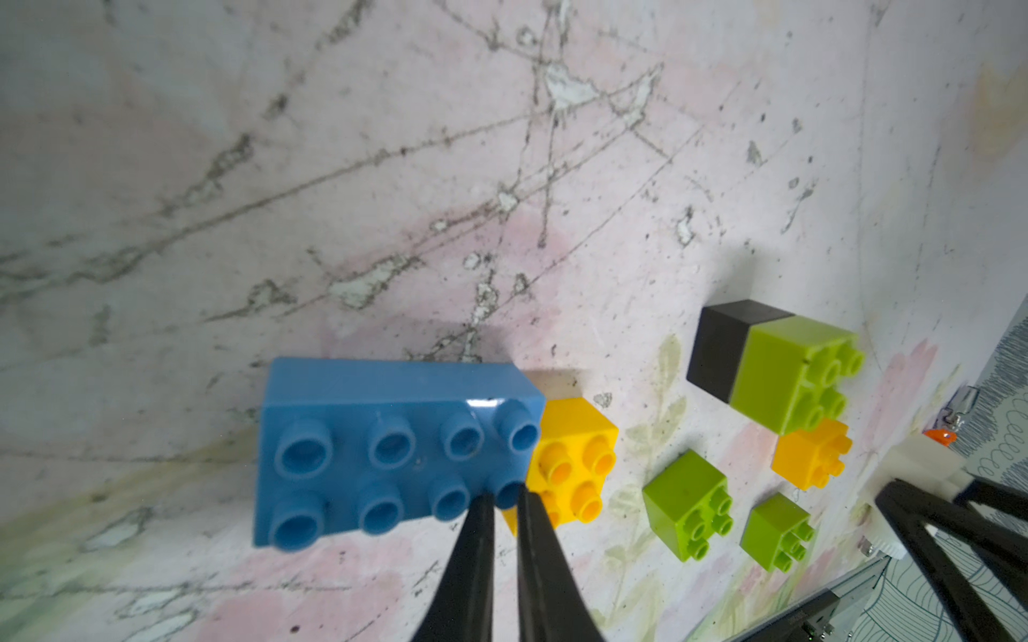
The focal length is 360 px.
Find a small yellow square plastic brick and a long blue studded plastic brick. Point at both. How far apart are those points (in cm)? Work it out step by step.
Small yellow square plastic brick: pixel (808, 453), depth ≈ 19.8 cm
Long blue studded plastic brick: pixel (387, 440), depth ≈ 7.6 cm
Gap across the image ≈ 19.7 cm
Depth gap = 19.8 - 7.6 = 12.2 cm
Distance = √(gap across the image² + depth gap²) = √(19.7² + 12.2²) = 23.2 cm
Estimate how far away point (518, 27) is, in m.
0.08
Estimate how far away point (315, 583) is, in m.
0.10
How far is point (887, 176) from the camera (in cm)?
17.8
